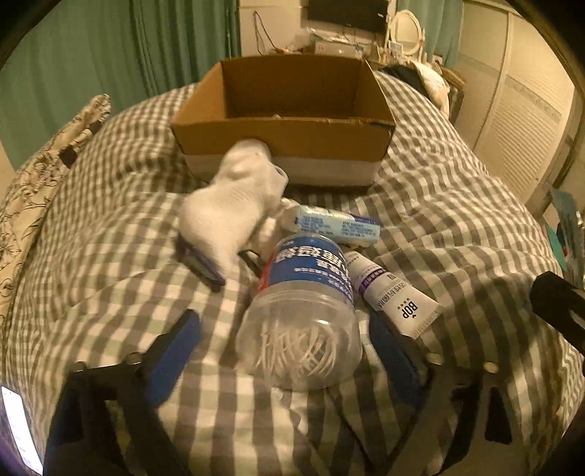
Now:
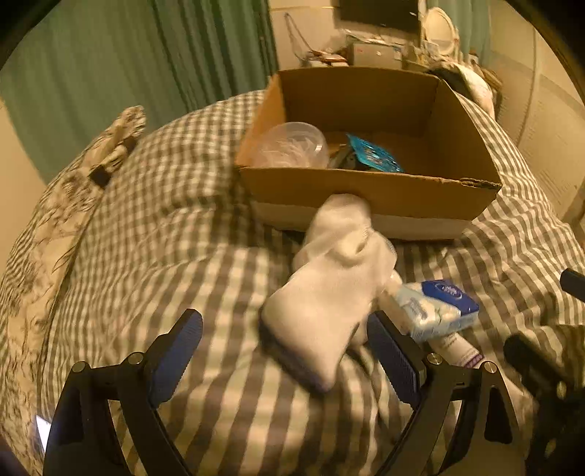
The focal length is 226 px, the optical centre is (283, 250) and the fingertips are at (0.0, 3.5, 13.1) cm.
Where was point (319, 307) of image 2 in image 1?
[214, 209]
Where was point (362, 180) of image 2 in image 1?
[263, 127]
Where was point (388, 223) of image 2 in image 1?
[293, 167]
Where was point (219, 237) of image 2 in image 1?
[158, 187]
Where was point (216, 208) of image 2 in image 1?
[159, 169]
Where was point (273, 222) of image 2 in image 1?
[200, 173]
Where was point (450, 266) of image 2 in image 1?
[360, 208]
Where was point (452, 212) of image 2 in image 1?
[351, 153]
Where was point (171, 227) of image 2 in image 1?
[122, 184]
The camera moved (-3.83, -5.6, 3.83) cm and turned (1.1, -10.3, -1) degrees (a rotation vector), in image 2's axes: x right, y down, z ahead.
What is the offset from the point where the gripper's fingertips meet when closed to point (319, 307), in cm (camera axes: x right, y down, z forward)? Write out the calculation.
Same point in image 1: (214, 209)
Lens distortion: small
Corrected for the turn = (214, 209) rotated by (-1.1, 10.3, 1) degrees = (257, 214)
Disparity in y = 214 - 307 = -93 px
Pixels from centre = 214 - 250 = -36 px
Depth = (focal length * move down - pixels from centre * move ahead) / disparity = (226 * (-5.6) - (-36) * 3.83) / (-93) = (-1265.6 - (-137.88)) / (-93) = -1127.72 / (-93) = 12.1 cm
Right of the camera = (x - centre x) * depth / focal length = (319 - 283) * 12.1 / 226 = 1.9 cm
Down from the camera = (y - centre y) * depth / focal length = (307 - 250) * 12.1 / 226 = 3.1 cm
Offset = (right, down, depth) - fingertips = (1.9, 3.1, 12.1) - (0.0, 3.5, 13.1) = (1.9, -0.4, -1.0) cm
Between the fingers? yes
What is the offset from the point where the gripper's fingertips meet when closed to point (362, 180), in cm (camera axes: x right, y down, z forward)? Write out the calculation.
Same point in image 1: (263, 127)
Lens distortion: too large to triangulate
Depth: about 14.0 cm
Right of the camera: about 5.3 cm
Down from the camera: about -4.7 cm
Offset = (right, down, depth) - fingertips = (5.3, -4.7, 14.0) - (0.0, 3.5, 13.1) = (5.3, -8.2, 0.9) cm
Between the fingers? no
